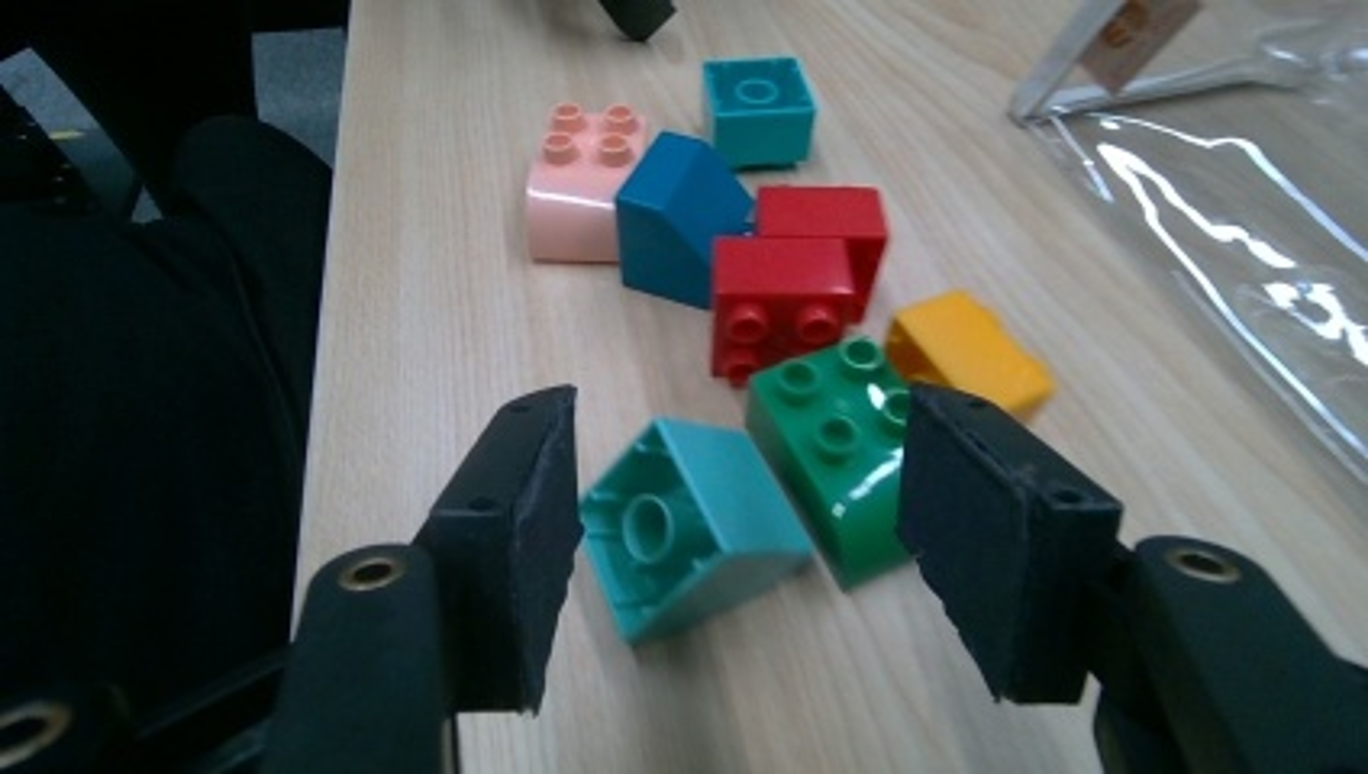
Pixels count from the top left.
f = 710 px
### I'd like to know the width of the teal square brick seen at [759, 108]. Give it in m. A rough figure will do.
The physical width of the teal square brick seen at [759, 108] comes out to 0.03 m.

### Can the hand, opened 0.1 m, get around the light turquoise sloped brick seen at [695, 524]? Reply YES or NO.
YES

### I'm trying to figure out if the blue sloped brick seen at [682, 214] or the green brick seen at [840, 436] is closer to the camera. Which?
Depth-wise, of the blue sloped brick seen at [682, 214] and the green brick seen at [840, 436], the nearer is the green brick.

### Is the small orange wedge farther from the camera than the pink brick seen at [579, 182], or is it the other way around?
Out of the small orange wedge and the pink brick seen at [579, 182], the one further from the camera is the pink brick.

